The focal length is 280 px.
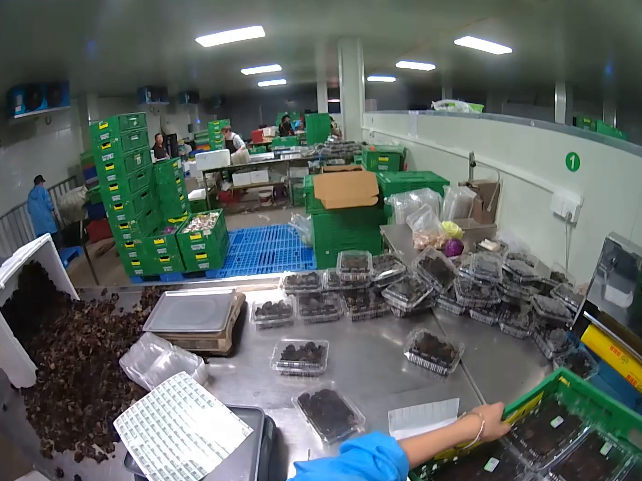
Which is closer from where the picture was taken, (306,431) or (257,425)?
(257,425)

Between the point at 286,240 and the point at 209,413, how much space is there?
303.1 centimetres

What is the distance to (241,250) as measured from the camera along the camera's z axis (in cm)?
332.3

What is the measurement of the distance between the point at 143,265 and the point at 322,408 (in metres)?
2.89

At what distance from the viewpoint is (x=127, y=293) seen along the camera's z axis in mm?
1235

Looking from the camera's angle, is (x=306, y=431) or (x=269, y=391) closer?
(x=306, y=431)

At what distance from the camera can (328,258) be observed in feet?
8.74

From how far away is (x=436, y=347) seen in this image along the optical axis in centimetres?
78.8

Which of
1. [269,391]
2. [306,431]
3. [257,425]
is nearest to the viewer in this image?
[257,425]

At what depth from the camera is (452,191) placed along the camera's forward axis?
72.99 inches

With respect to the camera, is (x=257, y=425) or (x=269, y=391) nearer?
(x=257, y=425)

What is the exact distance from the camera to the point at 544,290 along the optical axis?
3.160 feet

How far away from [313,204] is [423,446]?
7.375 feet

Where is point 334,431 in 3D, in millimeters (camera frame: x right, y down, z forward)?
(26, 468, 581)

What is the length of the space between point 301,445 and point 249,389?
0.842 ft

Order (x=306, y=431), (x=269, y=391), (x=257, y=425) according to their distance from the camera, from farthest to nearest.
(x=269, y=391)
(x=306, y=431)
(x=257, y=425)

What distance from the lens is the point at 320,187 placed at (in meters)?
2.36

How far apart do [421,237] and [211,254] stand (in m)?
2.18

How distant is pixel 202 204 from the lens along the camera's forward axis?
17.756ft

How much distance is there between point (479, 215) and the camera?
1748mm

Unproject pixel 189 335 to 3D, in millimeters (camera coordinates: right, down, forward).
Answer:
(-458, 326, 866)

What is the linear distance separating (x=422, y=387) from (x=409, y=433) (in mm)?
171

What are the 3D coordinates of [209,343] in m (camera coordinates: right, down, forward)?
(-0.383, 0.345, 0.865)
